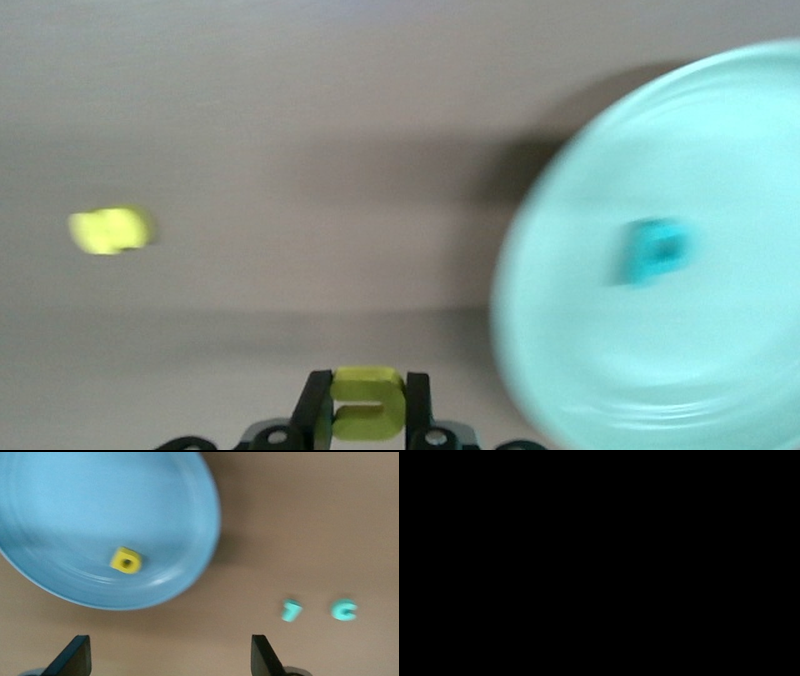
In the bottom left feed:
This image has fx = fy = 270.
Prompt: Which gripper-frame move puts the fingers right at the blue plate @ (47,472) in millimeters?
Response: 108 to the left; 111 up; 72 forward

